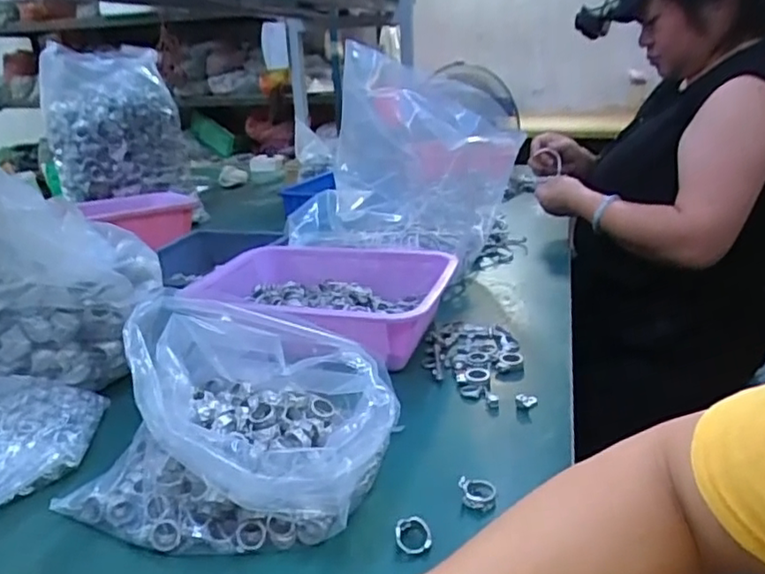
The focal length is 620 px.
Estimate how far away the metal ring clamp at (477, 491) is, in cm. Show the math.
Opposite edges: (460, 490), (496, 490)
Physical span ≈ 2.8 cm
Apparent span = 496 − 460 = 36 px
Depth = focal length × physical span / apparent span = 620 × 2.8 / 36 = 48.2 cm
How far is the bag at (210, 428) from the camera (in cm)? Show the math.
Opposite edges: (122, 333), (388, 446)
Physical span ≈ 23.0 cm
Apparent span = √((388 − 122)² + (446 − 333)²) = 289 px
Depth = focal length × physical span / apparent span = 620 × 23.0 / 289 = 49.3 cm
